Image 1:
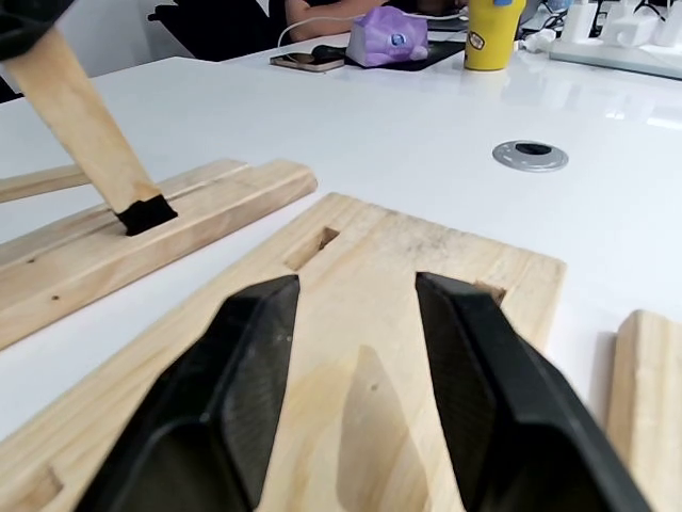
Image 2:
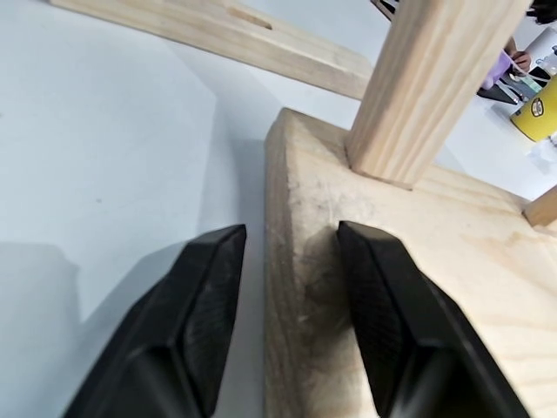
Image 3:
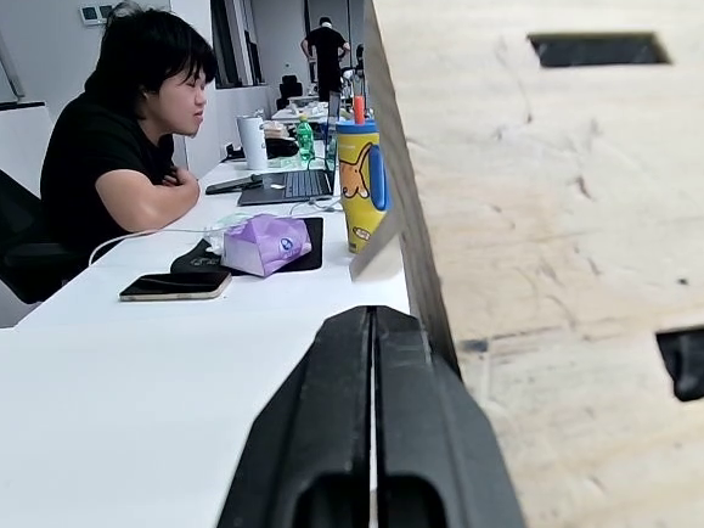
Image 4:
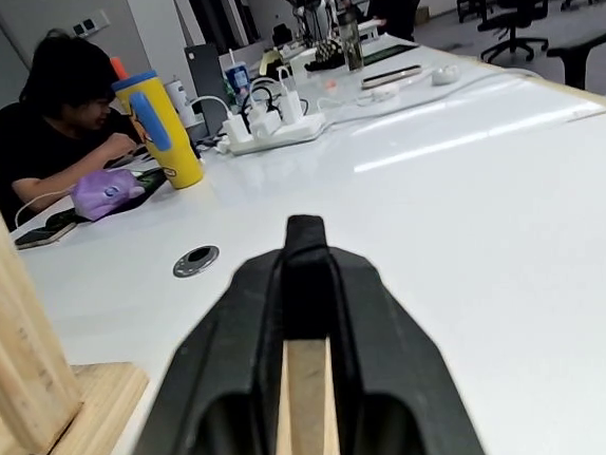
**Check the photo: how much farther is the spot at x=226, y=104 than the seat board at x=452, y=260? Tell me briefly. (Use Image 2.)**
By about 41 mm.

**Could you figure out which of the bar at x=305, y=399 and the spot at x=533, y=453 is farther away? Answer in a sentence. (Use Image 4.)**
The spot at x=533, y=453, it's more distant.

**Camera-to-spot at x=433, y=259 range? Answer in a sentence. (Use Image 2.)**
It's roughly 117 mm from the lens.

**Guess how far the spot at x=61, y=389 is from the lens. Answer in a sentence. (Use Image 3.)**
That's 384 mm.

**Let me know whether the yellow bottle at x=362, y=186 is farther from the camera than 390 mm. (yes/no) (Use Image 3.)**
Yes.

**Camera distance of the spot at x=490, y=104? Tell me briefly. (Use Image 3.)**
Close to 92 mm.

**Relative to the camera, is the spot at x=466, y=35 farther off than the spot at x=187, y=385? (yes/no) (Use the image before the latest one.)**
No.

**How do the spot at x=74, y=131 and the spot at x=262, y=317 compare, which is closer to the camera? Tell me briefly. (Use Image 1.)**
Looks like the spot at x=262, y=317.

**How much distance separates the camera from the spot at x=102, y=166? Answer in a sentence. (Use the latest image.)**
The spot at x=102, y=166 sits about 986 mm away.

